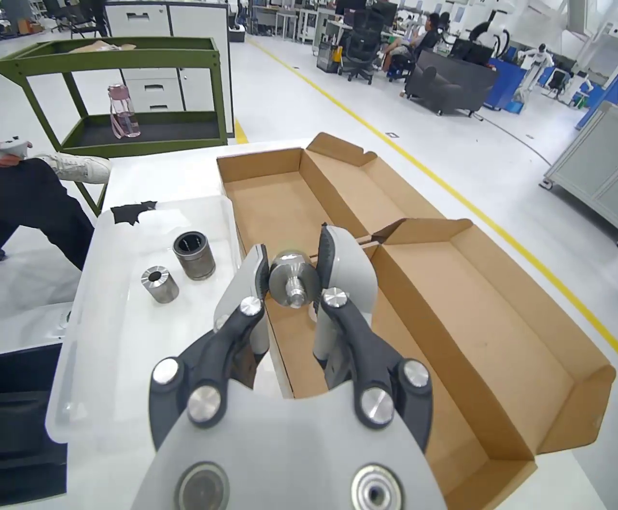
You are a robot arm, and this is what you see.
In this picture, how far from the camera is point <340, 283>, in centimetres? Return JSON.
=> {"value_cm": 10.2}
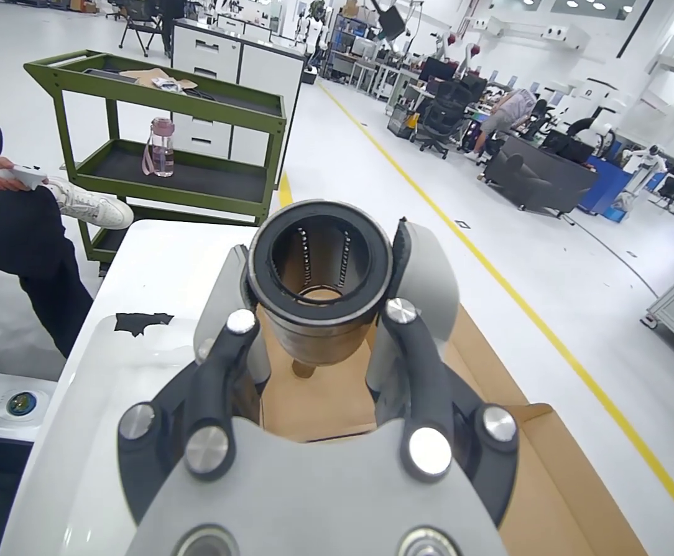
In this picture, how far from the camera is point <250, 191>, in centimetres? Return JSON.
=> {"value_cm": 114.3}
